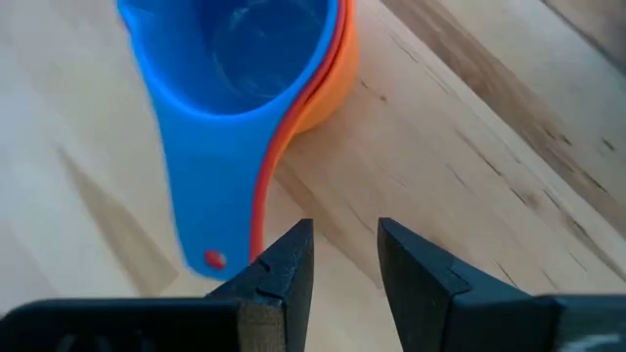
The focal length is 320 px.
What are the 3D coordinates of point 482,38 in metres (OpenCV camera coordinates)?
(0.073, -0.062, 0.141)

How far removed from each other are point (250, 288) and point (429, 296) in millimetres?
38

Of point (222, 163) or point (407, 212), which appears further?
point (407, 212)

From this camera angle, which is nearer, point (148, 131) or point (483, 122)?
point (483, 122)

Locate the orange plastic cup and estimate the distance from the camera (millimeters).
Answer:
(327, 83), 104 millimeters

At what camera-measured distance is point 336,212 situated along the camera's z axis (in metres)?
0.16

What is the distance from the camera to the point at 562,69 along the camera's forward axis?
13.5cm

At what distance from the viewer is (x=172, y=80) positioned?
11.6 cm

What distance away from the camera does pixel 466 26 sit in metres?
0.14

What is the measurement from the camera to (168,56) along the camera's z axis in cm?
12.1

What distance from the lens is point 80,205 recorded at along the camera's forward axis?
19.9cm

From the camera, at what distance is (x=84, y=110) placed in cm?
19.4

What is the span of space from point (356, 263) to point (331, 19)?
11.3cm

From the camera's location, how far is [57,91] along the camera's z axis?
19.8cm

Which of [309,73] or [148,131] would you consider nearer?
[309,73]

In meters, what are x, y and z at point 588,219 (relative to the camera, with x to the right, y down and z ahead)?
(0.117, 0.018, 0.136)

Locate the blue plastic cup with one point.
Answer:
[235, 88]

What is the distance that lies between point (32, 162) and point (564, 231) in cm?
30.6

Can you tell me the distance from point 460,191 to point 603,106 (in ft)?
0.22
